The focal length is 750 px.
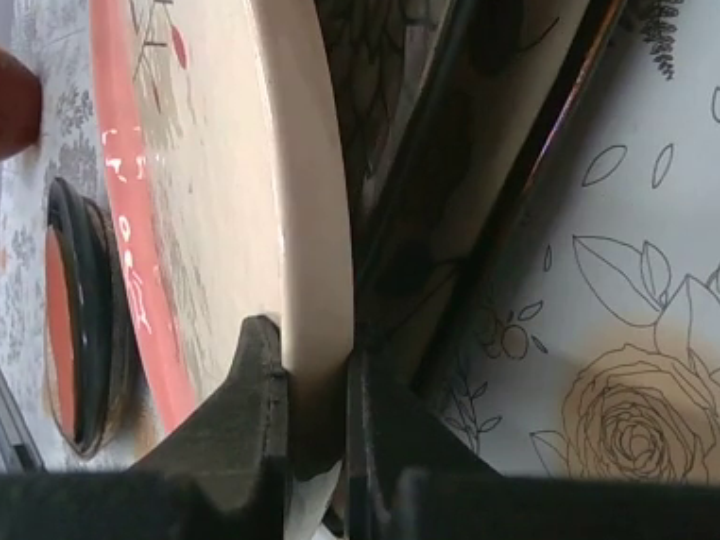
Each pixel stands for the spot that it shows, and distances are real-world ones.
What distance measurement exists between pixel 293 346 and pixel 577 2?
8.3 centimetres

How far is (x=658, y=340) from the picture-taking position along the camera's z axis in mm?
146

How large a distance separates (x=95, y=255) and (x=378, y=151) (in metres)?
0.241

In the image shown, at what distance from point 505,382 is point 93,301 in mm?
231

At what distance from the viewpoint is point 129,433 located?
0.398 metres

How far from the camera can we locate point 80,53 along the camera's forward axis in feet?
1.618

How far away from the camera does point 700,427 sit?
0.456ft

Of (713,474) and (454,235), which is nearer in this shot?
(713,474)

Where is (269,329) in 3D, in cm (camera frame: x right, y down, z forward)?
(-1.7, 1.1, 13.6)

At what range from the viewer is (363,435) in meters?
0.089

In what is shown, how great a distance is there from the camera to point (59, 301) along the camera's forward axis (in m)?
0.399

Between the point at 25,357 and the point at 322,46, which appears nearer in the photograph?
the point at 322,46

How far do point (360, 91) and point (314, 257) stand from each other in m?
0.051

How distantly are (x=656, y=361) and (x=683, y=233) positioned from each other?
0.083 ft

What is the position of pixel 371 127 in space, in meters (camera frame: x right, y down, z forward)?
(0.002, -0.028, 0.147)

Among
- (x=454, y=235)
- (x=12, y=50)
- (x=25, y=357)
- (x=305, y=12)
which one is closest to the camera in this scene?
(x=305, y=12)

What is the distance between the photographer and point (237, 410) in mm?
96

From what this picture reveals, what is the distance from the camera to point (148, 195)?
26.7cm

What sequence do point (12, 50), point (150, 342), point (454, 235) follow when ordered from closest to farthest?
point (454, 235), point (150, 342), point (12, 50)

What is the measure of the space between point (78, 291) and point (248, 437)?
283 millimetres

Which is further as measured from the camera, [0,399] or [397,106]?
[0,399]

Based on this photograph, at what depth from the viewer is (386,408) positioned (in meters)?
0.097

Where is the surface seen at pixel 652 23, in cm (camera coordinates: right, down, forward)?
(5.8, -4.9, 14.6)
